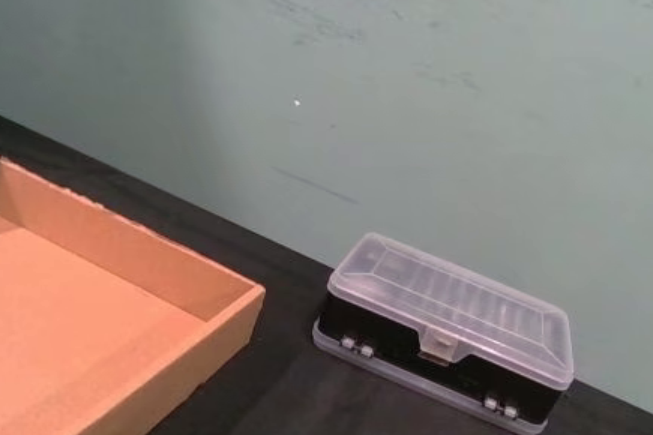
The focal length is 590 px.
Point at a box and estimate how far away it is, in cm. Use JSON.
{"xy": [443, 330], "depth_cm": 34.5}
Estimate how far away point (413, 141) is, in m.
0.680
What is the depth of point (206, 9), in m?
0.712
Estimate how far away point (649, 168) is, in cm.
60.4
